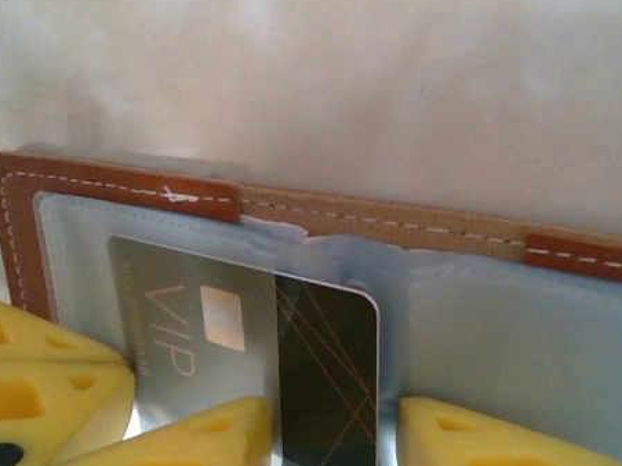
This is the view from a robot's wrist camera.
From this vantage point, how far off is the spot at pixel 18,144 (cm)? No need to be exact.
11
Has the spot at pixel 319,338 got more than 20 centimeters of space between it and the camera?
no
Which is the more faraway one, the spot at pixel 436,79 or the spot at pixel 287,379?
spot at pixel 287,379
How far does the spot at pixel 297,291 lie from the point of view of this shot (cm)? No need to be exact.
9
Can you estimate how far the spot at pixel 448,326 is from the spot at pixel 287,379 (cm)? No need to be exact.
3
